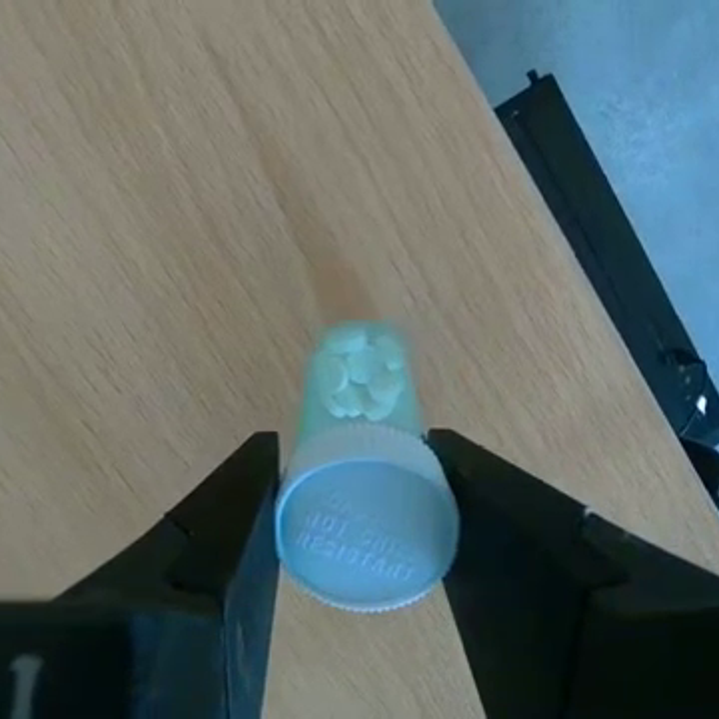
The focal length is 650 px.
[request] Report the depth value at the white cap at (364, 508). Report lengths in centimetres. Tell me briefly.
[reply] Seen from the camera, the white cap at (364, 508) lies at a depth of 8.6 centimetres.
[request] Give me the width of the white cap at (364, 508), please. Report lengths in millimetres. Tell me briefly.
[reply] A grasp on the white cap at (364, 508) requires a jaw opening of about 24 millimetres.
